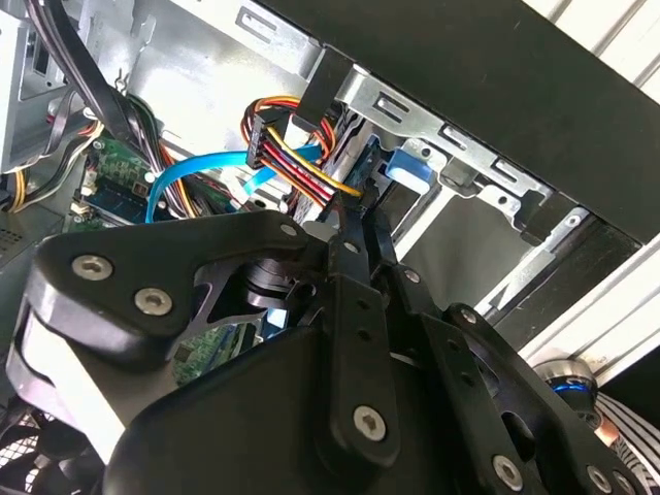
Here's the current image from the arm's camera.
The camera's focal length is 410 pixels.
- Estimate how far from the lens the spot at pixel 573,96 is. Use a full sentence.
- The spot at pixel 573,96 appears at a camera distance of 12.0cm.
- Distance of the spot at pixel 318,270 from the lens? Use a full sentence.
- The camera sees the spot at pixel 318,270 at a depth of 11.3cm.
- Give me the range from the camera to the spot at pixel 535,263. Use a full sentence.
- Relative to the camera, the spot at pixel 535,263 sits at a depth of 15.7cm.
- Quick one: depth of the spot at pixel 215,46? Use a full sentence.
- The spot at pixel 215,46 lies at roughly 27.8cm from the camera.
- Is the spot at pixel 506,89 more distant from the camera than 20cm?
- no
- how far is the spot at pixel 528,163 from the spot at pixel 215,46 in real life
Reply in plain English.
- Straight-line distance, the spot at pixel 215,46 to the spot at pixel 528,163: 23.2cm.
